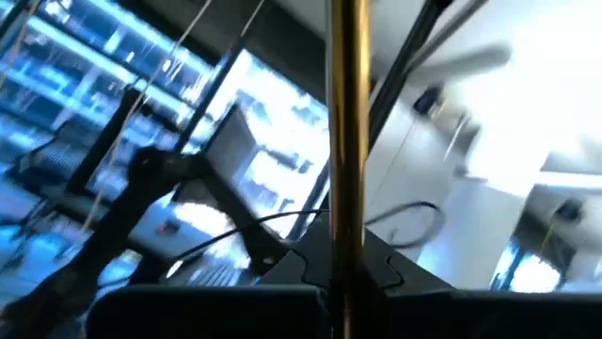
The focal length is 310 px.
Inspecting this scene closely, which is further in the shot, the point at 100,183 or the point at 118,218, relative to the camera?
the point at 100,183

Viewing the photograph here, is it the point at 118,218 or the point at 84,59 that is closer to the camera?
the point at 118,218

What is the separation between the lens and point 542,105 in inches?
85.89

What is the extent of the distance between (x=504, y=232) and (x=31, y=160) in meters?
3.89

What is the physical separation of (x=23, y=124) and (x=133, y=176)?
3002mm

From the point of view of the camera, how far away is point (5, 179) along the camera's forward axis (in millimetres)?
2419

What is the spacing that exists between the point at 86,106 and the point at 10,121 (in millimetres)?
564

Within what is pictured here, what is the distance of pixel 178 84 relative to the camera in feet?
9.55

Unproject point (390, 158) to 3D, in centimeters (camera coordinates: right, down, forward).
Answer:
(79.7, -13.0, 278.6)

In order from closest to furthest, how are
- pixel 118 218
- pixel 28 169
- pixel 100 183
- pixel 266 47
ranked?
pixel 118 218, pixel 100 183, pixel 28 169, pixel 266 47

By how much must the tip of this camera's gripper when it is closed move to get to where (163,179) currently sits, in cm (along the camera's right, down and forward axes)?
(-23.5, -0.9, 37.7)

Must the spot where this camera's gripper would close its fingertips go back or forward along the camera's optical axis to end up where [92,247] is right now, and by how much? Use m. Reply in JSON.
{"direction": "forward", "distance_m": 0.382}

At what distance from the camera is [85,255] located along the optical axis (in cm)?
49.1

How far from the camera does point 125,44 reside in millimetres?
2763

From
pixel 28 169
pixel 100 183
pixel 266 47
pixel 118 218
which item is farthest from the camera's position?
pixel 266 47

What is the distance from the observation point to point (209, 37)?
2941 millimetres

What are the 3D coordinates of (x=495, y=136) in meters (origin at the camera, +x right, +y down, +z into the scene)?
(1.609, -0.309, 2.537)

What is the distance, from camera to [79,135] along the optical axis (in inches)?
106.65

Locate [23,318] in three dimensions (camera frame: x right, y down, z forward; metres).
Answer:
(-0.427, 0.222, 0.460)

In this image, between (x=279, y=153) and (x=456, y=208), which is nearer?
(x=456, y=208)

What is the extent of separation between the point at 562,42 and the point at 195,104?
2835 mm

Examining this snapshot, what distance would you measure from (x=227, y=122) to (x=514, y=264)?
10.854 feet

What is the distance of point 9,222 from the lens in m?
2.43

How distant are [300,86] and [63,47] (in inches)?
85.06

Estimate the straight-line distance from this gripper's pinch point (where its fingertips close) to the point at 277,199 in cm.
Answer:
321.9

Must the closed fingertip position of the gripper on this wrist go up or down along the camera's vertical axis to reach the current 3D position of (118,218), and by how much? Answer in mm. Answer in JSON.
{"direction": "down", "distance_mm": 56}

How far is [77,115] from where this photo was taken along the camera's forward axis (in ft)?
8.86
